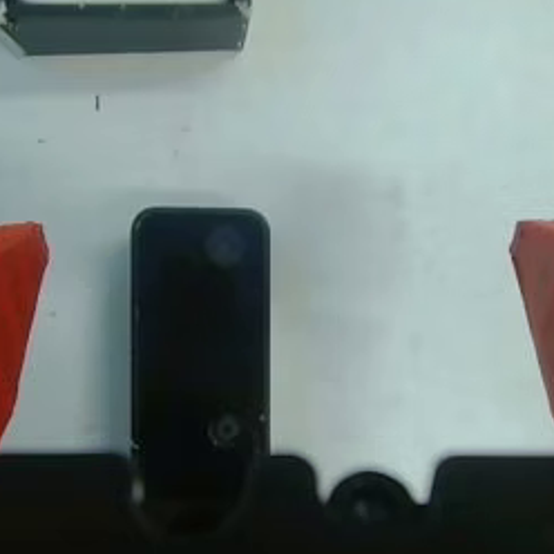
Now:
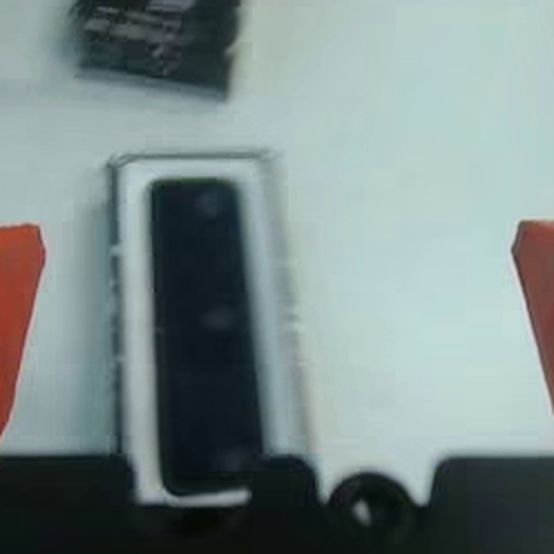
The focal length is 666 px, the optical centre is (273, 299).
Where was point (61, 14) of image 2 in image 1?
out of view
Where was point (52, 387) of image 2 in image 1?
out of view
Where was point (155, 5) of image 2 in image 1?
out of view
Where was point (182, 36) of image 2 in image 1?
out of view
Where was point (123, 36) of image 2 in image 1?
out of view
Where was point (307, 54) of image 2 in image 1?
out of view
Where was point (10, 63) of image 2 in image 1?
out of view
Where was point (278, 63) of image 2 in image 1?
out of view
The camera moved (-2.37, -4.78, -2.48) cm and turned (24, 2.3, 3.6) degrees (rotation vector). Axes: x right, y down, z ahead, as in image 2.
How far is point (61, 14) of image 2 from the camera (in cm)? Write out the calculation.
Match in image 1: out of view, so can't triangulate
Estimated depth: about 23.5 cm
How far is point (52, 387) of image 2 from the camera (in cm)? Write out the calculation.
Match in image 1: out of view, so can't triangulate
Estimated depth: about 18.6 cm
